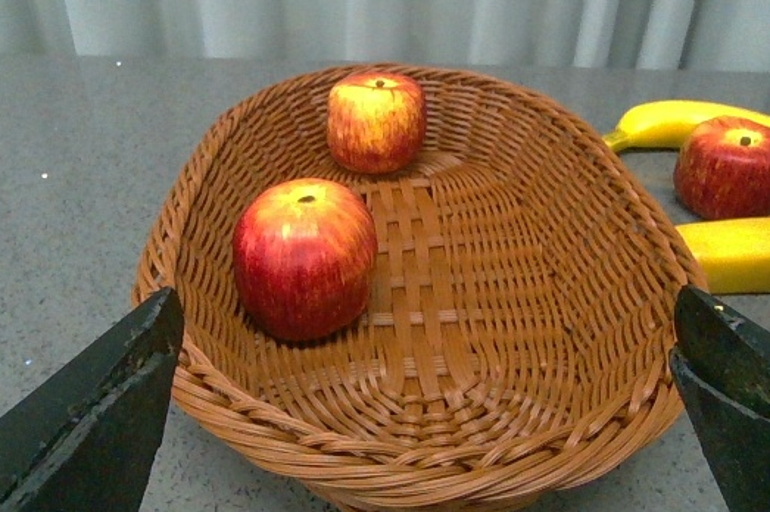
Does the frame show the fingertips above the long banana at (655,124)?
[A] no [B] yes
A
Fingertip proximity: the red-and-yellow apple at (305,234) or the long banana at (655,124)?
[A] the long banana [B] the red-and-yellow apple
B
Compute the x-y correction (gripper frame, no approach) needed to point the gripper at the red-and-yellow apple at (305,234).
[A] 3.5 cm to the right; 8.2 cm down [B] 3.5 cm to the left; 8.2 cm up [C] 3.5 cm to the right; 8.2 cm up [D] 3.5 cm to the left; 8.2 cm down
D
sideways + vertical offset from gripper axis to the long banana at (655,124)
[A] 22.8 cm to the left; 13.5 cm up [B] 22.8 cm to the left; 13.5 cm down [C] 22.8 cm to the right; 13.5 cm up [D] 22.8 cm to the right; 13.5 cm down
D
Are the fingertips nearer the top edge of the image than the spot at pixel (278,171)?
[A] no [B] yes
A
